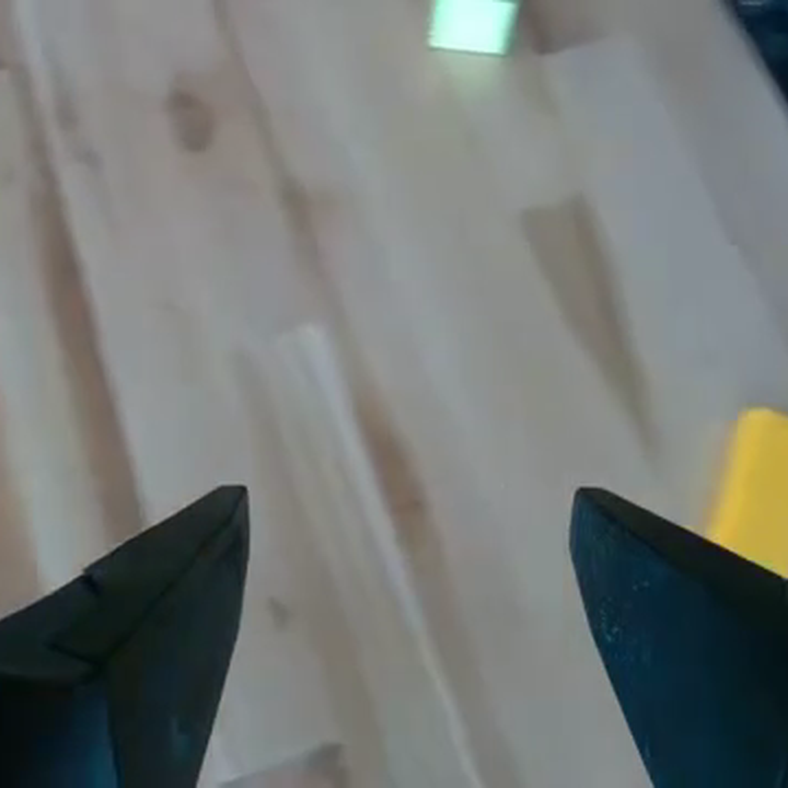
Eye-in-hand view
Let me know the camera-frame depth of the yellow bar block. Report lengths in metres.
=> Approximately 0.257 m
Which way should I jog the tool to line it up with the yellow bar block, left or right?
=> Right
